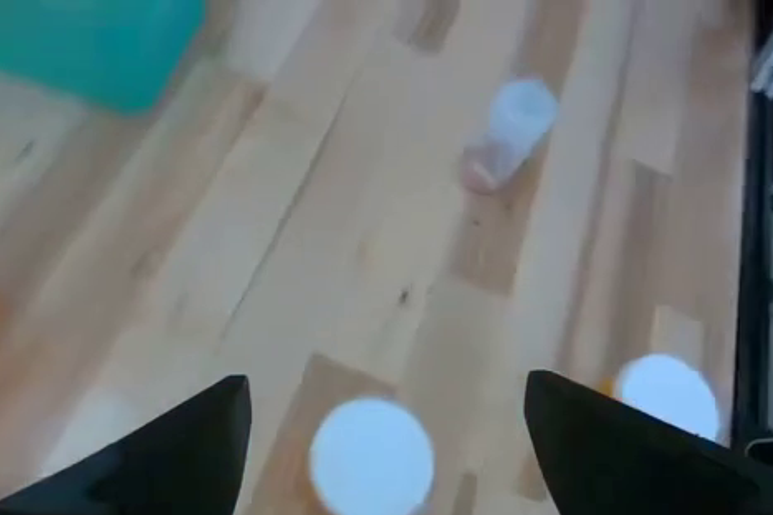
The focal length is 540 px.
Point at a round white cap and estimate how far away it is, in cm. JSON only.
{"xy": [373, 449], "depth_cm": 19.1}
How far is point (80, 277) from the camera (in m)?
0.26
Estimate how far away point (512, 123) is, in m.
0.28
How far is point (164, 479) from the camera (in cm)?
6.8
